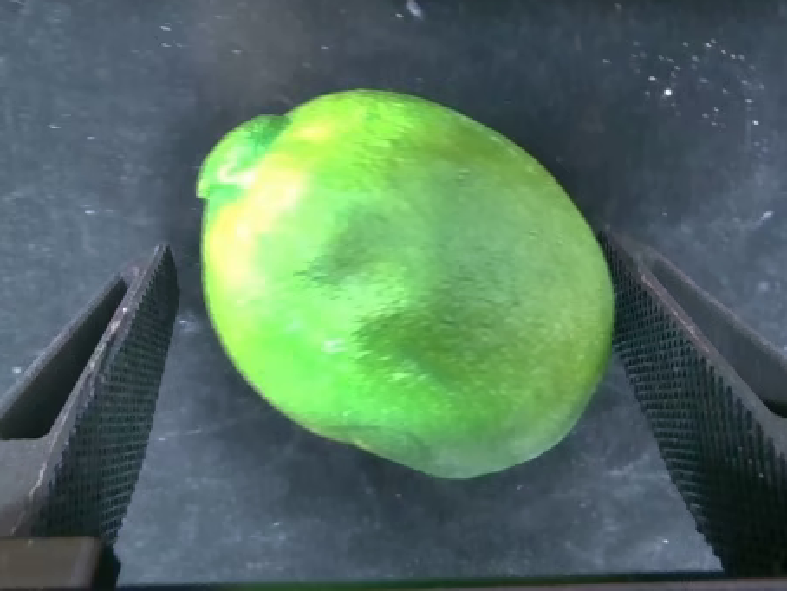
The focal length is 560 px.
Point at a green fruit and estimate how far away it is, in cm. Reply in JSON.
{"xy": [408, 278], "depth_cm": 7.5}
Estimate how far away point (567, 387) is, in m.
0.087
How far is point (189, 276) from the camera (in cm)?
13.6
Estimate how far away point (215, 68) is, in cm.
11.8
